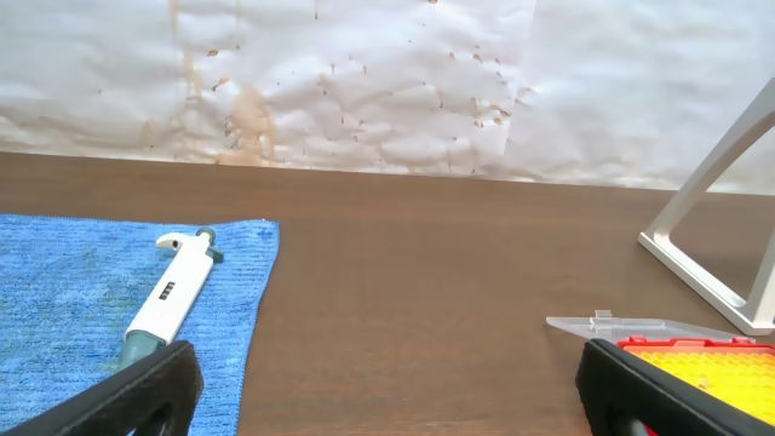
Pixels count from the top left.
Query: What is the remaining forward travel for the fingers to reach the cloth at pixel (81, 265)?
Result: 21.7 cm more.
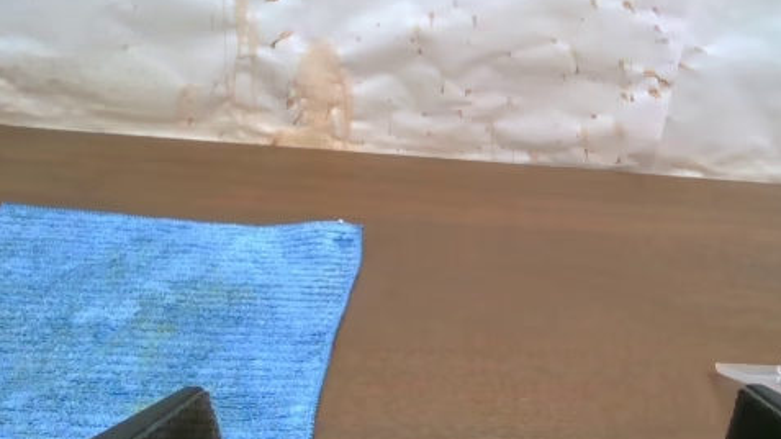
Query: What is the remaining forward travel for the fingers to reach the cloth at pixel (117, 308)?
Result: 20.1 cm more.
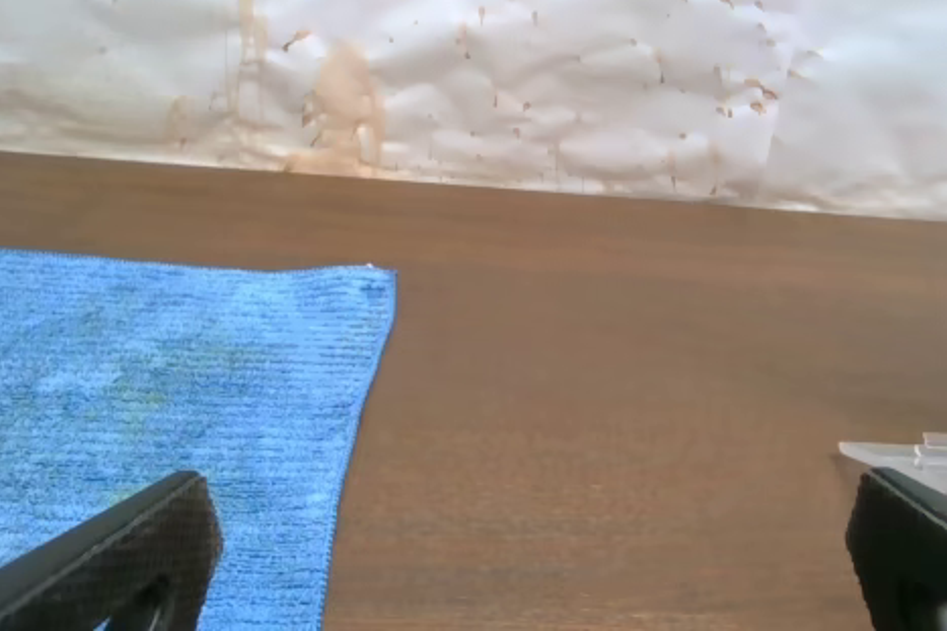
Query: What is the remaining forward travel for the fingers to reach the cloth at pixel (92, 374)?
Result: 20.1 cm more.
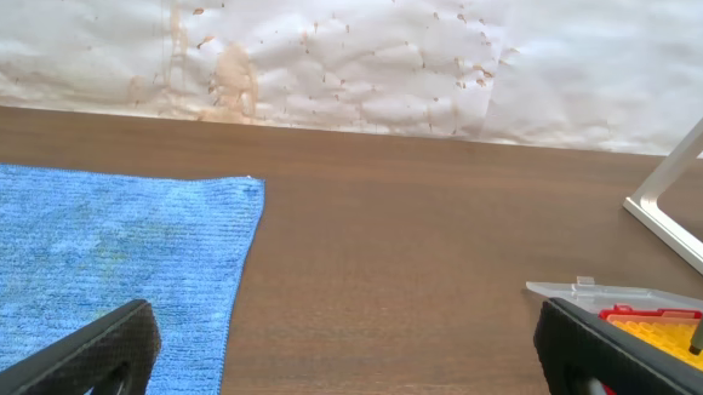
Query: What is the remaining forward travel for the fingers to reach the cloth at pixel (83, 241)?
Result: 20.1 cm more.
